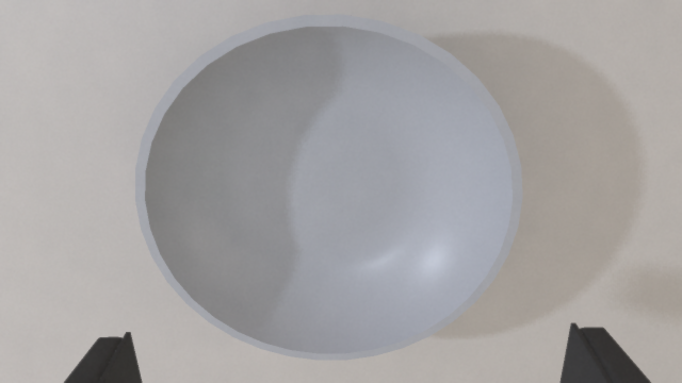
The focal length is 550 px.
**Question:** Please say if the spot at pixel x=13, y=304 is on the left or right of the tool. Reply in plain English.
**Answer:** My answer: left.

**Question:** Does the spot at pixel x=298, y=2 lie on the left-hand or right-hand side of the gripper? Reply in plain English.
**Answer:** Left!

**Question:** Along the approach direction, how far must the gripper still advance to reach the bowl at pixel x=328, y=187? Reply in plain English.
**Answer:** Around 0.082 metres forward.

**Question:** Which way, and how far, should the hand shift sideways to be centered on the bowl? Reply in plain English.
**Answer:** Maybe 0.006 metres to the left.

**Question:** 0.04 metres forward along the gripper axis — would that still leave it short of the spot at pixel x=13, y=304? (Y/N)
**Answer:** Y

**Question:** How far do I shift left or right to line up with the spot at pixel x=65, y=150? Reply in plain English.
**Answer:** That's 0.098 metres to the left.

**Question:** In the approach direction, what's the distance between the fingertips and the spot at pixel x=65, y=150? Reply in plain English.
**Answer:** Estimated 0.086 metres.

